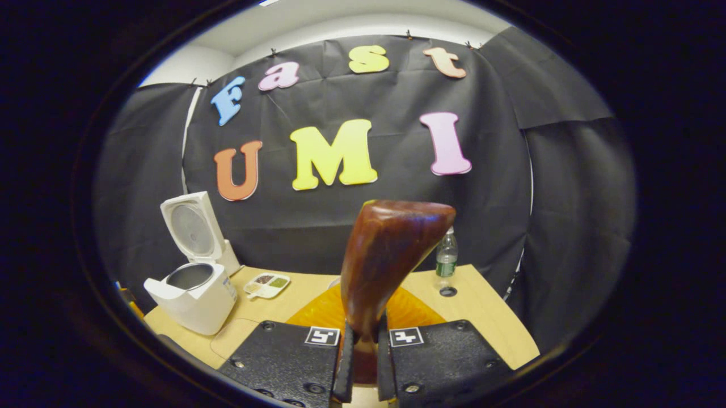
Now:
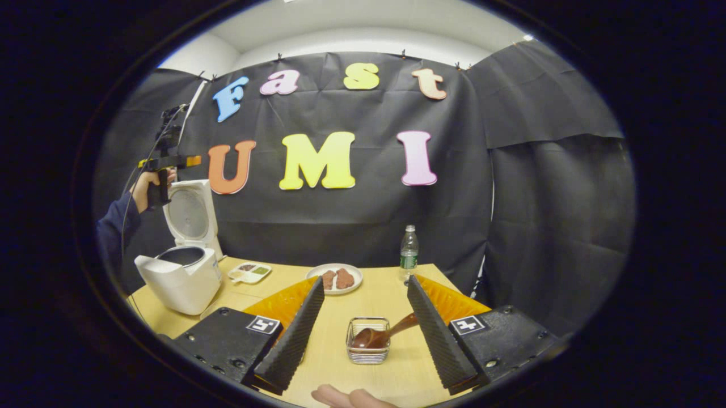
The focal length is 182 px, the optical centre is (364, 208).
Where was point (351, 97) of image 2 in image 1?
[361, 81]
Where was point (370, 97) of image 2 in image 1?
[382, 79]
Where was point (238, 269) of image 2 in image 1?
[255, 281]
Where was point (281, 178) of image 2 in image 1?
[293, 178]
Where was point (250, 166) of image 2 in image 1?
[259, 168]
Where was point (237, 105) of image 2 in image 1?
[237, 106]
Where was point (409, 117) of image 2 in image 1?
[430, 98]
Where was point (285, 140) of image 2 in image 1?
[293, 136]
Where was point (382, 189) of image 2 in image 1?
[409, 181]
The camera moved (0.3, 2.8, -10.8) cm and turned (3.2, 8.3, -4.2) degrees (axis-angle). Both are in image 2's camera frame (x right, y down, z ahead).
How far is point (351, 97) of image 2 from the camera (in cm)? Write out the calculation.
Match in image 1: (361, 81)
Lens distortion: too large to triangulate
Depth by eye ~ 76.7 cm
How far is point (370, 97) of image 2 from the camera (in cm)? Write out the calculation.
Match in image 1: (382, 79)
Lens distortion: too large to triangulate
Depth by eye ~ 77.2 cm
